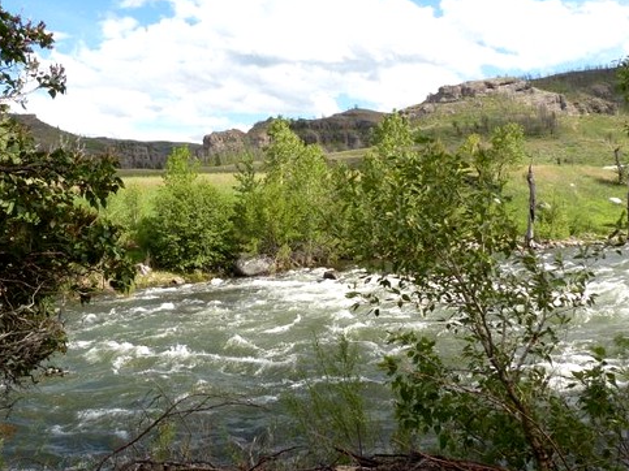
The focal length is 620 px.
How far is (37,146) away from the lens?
643 cm

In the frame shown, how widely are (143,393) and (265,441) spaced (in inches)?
206

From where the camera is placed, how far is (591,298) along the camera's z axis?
6412 mm

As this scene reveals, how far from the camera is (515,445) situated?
6289mm

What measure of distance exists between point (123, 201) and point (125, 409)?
37.0 m

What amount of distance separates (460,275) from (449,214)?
0.64 metres

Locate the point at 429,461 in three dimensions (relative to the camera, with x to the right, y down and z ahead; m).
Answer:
(0.87, 1.73, 4.85)

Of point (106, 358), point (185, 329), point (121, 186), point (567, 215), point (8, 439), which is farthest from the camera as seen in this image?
point (567, 215)

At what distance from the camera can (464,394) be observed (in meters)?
6.35

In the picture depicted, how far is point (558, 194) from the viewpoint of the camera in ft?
213

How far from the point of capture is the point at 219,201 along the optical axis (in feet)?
151

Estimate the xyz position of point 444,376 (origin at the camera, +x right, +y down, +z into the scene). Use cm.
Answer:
(137, 149, 667)

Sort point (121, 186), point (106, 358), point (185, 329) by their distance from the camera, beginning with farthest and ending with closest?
point (185, 329), point (106, 358), point (121, 186)

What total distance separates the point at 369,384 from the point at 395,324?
6167 mm

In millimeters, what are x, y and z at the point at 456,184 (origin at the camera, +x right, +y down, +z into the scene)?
(1449, -529, 6450)

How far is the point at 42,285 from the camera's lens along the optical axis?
564 centimetres

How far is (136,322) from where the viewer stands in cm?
2415

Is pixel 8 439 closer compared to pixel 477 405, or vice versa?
pixel 477 405

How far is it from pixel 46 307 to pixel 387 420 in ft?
24.7

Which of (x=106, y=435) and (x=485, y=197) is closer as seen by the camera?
(x=485, y=197)

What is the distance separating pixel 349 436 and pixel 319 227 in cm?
313

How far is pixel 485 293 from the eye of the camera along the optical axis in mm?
6486

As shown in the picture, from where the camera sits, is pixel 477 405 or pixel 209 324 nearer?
pixel 477 405
